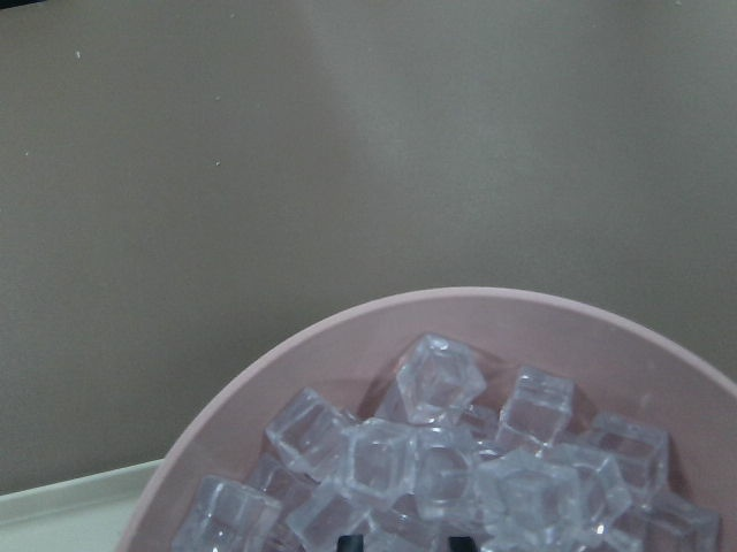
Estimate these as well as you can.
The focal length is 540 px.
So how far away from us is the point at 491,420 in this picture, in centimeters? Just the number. 18.4
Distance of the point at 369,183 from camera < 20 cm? Nope
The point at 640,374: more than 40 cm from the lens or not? Nope
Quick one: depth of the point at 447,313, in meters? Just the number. 0.178
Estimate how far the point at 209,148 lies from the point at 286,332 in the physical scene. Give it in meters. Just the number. 0.141
